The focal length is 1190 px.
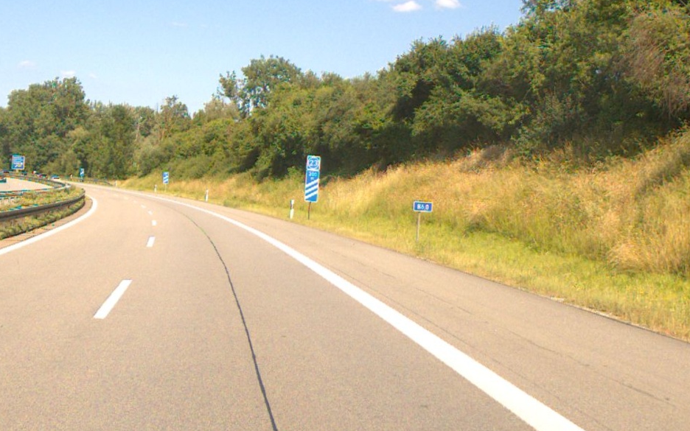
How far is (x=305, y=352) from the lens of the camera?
11.4m

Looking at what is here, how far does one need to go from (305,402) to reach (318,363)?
6.47 ft

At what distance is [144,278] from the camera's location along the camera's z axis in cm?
2049

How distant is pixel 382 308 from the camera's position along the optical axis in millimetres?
15587

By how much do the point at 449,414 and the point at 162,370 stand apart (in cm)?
293

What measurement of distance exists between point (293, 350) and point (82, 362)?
2.08m

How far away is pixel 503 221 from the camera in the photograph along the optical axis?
37.2m

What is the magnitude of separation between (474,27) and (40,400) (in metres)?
49.4

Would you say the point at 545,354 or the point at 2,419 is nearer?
the point at 2,419

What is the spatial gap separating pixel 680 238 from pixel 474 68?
3330 centimetres

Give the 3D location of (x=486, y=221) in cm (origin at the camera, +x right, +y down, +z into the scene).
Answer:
(456, 17, 3905)

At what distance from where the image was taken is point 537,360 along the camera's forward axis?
11031mm

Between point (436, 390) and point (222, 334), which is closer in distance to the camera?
point (436, 390)

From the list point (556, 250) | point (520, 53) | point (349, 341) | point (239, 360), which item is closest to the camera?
point (239, 360)

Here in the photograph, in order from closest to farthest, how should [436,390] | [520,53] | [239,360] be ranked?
1. [436,390]
2. [239,360]
3. [520,53]

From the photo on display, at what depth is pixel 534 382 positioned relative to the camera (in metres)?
9.64

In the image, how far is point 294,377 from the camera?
9829 mm

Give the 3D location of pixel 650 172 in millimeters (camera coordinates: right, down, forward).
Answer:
(7190, -972, 28845)

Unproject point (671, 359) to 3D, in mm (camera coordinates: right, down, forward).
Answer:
(2939, 1243, 11098)

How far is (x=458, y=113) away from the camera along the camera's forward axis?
2276 inches

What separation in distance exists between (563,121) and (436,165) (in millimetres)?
12860

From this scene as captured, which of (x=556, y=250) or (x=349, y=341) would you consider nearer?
(x=349, y=341)

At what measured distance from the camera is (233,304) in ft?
52.9
